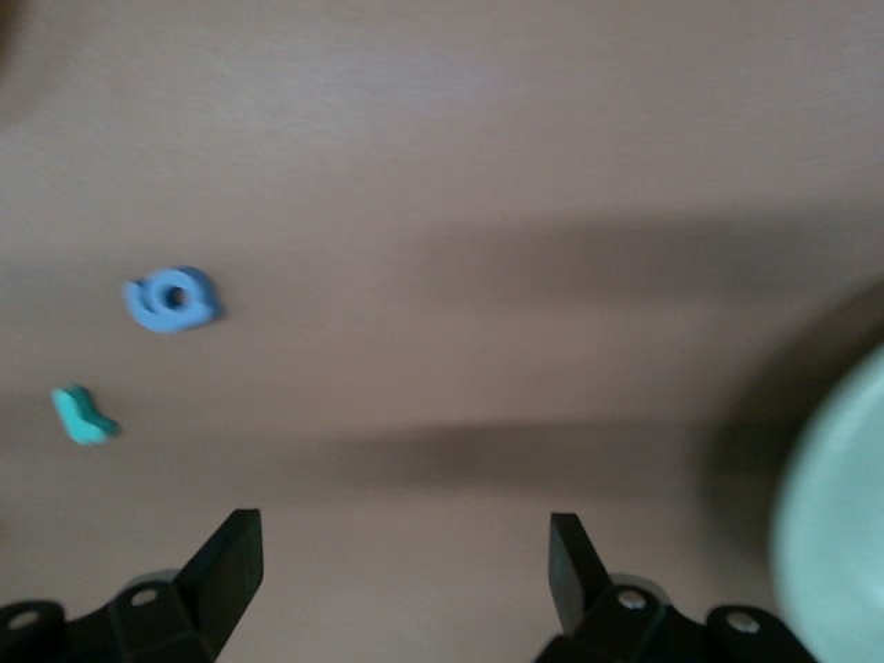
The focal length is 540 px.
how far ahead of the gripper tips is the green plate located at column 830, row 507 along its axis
3.3 centimetres or so.
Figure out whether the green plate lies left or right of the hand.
Confirmed: right.
